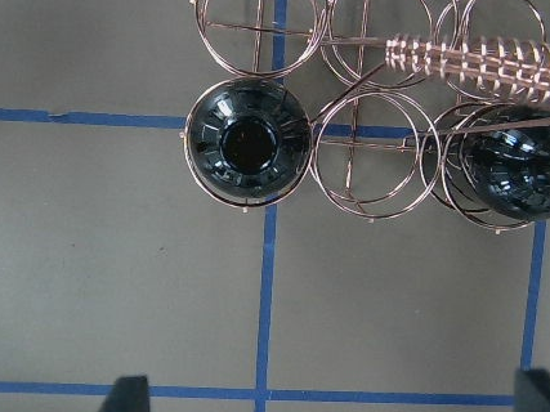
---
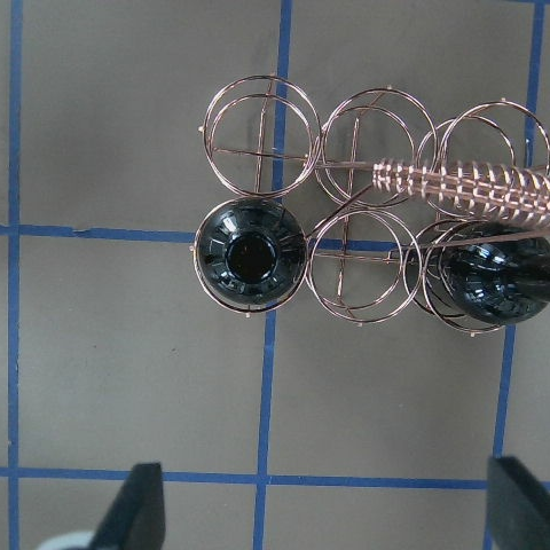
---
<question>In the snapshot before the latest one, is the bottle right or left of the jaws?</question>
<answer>Right.</answer>
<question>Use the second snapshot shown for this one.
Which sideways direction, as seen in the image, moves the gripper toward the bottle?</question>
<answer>Right.</answer>
